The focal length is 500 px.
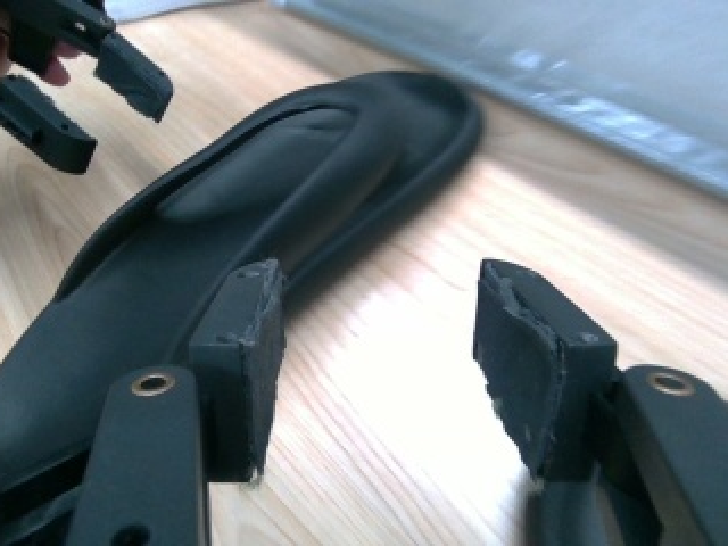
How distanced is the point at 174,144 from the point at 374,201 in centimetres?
16.9

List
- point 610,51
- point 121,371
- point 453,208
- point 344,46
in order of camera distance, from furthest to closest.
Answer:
point 344,46
point 610,51
point 453,208
point 121,371

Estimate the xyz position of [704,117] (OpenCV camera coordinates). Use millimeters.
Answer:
(167, -77, 250)

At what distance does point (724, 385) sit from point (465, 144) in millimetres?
145

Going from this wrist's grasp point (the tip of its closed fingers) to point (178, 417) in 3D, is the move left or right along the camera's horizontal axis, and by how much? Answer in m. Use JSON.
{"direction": "left", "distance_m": 0.027}

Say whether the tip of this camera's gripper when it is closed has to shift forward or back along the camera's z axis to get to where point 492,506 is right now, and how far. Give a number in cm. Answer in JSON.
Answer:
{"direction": "forward", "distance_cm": 5.6}

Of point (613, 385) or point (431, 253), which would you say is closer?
point (613, 385)

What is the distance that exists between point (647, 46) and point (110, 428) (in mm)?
333

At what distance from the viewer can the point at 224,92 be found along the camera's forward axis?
0.343 m

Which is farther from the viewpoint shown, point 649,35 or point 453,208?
point 649,35

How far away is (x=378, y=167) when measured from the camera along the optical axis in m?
0.204

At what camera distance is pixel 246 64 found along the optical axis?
0.359m

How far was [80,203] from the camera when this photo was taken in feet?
0.983

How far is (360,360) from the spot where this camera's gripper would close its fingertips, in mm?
100

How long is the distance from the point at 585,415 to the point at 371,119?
0.520ft

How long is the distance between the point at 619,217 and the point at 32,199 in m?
0.343

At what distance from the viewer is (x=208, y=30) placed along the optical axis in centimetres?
40.0

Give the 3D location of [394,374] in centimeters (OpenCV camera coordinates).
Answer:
(1.2, 4.1, 20.2)

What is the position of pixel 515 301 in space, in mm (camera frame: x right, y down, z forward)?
(26, 5, 88)

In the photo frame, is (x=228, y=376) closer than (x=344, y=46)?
Yes

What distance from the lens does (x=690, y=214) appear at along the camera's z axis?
0.223 metres

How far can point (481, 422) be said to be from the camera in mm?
185

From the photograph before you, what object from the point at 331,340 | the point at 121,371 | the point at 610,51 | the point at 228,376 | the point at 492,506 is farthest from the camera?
the point at 610,51

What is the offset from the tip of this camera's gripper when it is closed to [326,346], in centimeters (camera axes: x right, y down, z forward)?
(-2.0, 2.6, 10.1)

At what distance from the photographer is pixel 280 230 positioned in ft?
0.613

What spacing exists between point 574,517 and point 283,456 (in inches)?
4.02

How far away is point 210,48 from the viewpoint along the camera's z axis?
0.381 m
